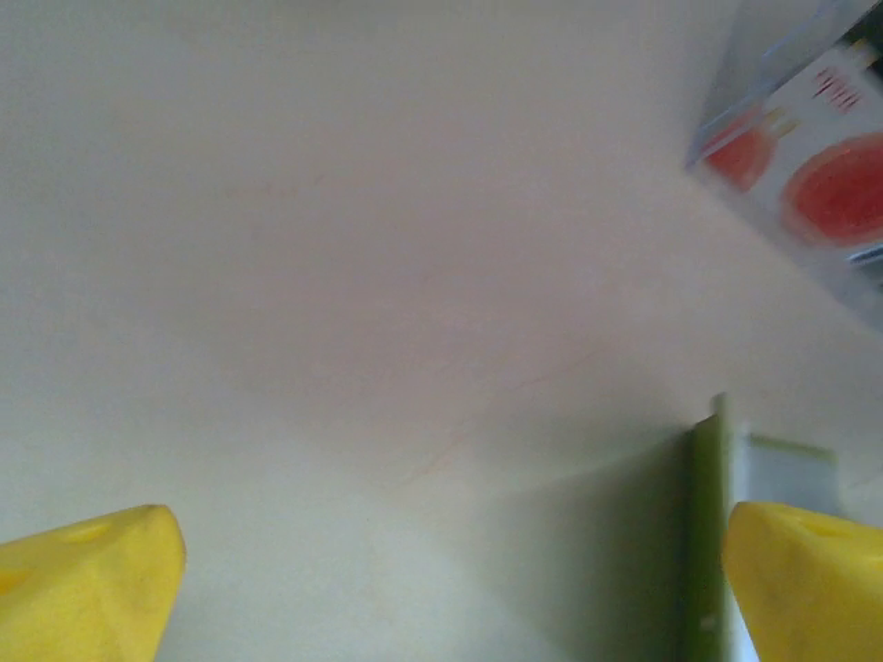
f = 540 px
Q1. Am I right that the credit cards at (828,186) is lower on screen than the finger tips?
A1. No.

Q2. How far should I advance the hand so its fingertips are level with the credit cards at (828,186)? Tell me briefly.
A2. That'd be 14.9 centimetres.

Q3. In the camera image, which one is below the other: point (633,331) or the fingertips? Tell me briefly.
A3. In the camera image, the fingertips are below point (633,331).

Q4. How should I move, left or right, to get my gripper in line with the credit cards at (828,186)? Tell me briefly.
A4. The credit cards at (828,186)? right.

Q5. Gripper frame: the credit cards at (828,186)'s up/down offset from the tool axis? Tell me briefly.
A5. A correction of 3.1 centimetres up.

